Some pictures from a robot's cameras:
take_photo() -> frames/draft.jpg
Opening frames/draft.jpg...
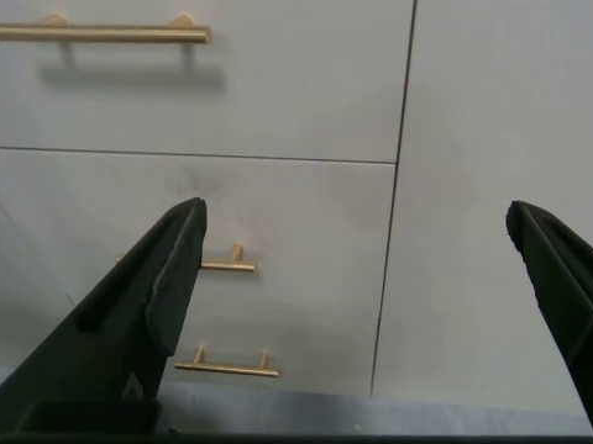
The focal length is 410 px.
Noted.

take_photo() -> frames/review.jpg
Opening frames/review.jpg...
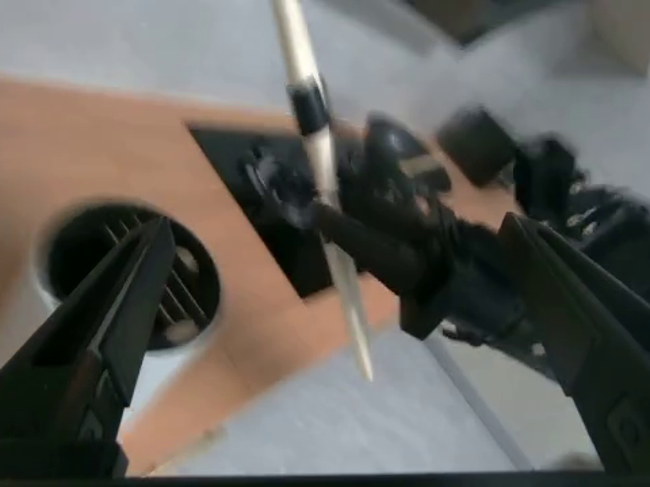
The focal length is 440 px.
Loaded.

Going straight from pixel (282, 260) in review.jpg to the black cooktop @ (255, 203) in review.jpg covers 0.128 metres.
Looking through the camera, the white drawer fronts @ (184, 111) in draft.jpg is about 0.304 metres away.
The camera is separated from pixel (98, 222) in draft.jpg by 0.407 metres.
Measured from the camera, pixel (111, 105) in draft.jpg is 0.311 metres away.
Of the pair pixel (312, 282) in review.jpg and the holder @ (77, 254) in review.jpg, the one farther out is pixel (312, 282) in review.jpg.
